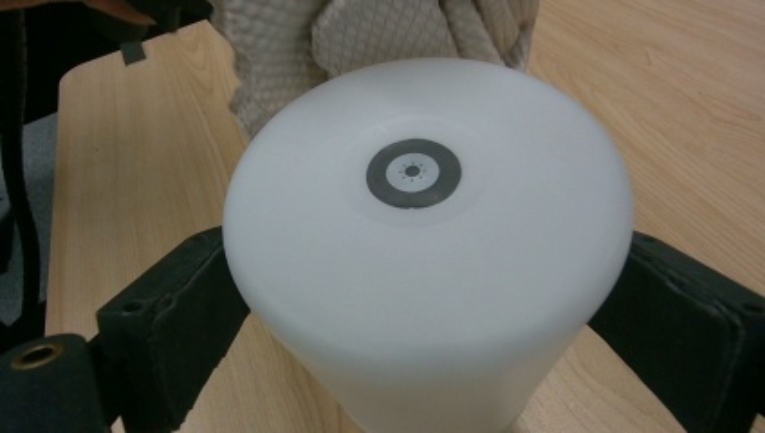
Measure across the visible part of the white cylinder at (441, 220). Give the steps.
Real span ≈ 6.6 cm
Opposite edges: (301, 361), (565, 97)
Span in pixels = √((565 - 301)² + (361 - 97)²) = 373 px
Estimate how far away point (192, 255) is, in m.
0.07
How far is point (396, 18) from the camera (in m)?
0.10
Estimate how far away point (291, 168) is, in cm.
7.1
